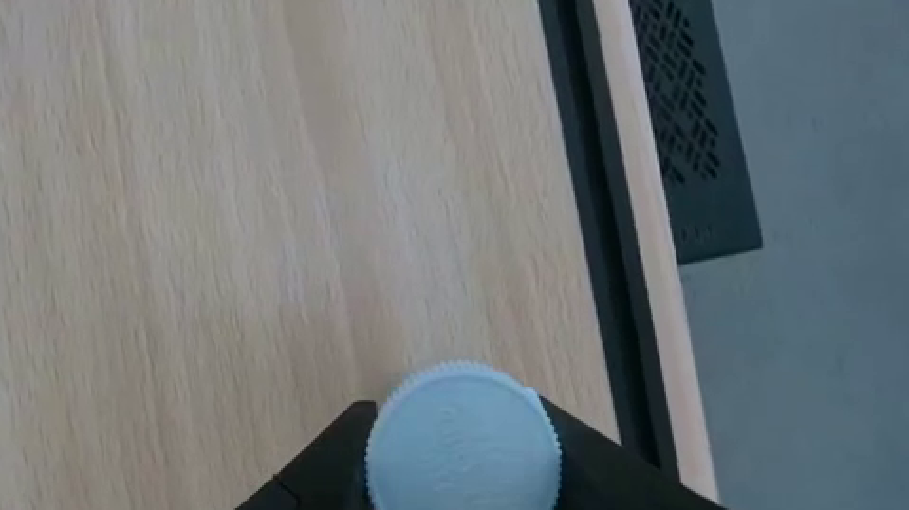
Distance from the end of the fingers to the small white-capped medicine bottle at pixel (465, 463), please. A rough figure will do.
1 inch.
